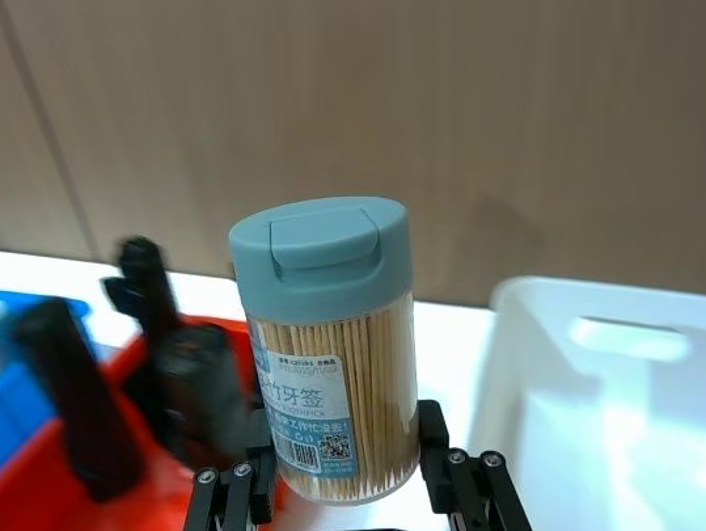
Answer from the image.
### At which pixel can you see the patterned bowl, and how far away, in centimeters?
Can't see any patterned bowl

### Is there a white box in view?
Yes

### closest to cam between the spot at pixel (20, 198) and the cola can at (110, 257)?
Not in frame

